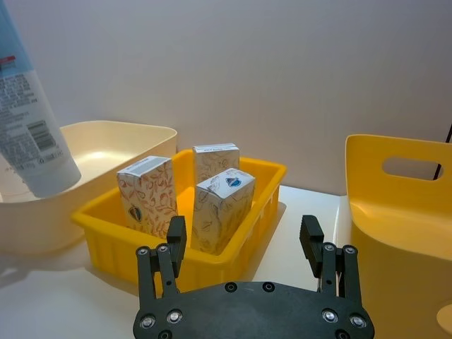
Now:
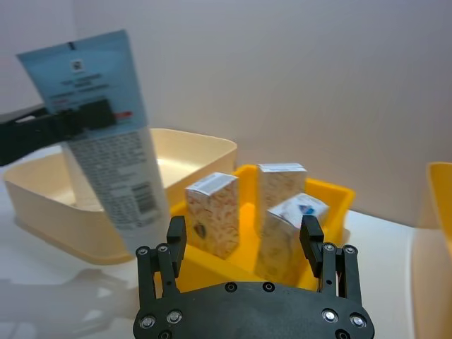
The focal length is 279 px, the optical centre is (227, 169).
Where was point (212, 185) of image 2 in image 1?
[144, 167]
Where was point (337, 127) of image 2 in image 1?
[269, 108]
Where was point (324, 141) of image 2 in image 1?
[258, 122]
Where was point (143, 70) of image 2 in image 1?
[72, 59]
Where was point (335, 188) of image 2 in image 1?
[268, 164]
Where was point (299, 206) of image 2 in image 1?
[226, 179]
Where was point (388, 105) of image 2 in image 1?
[310, 85]
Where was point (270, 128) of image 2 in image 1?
[207, 113]
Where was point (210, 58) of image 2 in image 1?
[142, 45]
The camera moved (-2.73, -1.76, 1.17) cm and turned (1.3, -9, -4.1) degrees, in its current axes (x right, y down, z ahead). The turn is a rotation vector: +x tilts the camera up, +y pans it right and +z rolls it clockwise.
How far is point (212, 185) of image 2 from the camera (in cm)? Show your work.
Match in image 1: (144, 167)
Lens distortion: small
Without the rotation = (144, 167) rotated by (-1.3, 9, 4.1) degrees = (190, 169)
Shift in x = 190 − 212 = -22 px
Pixels from centre = 190 − 227 = -37 px
Depth = (focal length × move right − pixels from centre × move ahead) / shift = (279 × (-2.73) − (-37) × 1.17) / (-22) = (-761.67 − (-43.29)) / (-22) = -718.38 / (-22) = 32.7 cm
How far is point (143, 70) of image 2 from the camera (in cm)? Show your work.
Match in image 1: (72, 59)
Lens distortion: small
Without the rotation = (72, 59) rotated by (-1.3, 9, 4.1) degrees = (133, 65)
Shift in x = 133 − 143 = -10 px
Pixels from centre = 133 − 227 = -94 px
Depth = (focal length × move right − pixels from centre × move ahead) / shift = (279 × (-2.73) − (-94) × 1.17) / (-10) = (-761.67 − (-109.98)) / (-10) = -651.69 / (-10) = 65.2 cm
